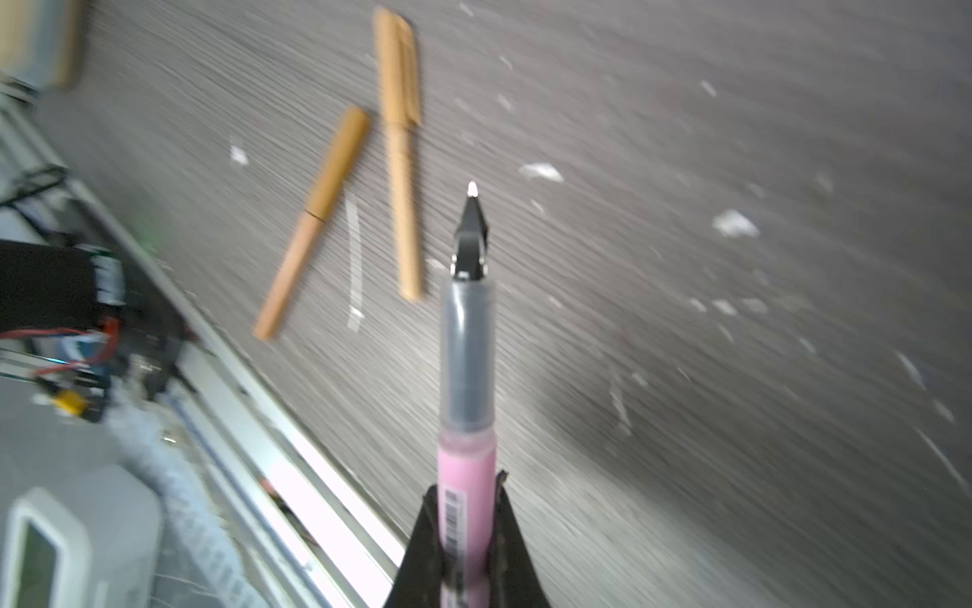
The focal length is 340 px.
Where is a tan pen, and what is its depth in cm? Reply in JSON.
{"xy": [352, 129], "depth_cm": 17.9}
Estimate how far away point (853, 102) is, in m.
0.11
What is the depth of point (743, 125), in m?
0.12
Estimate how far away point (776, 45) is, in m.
0.12
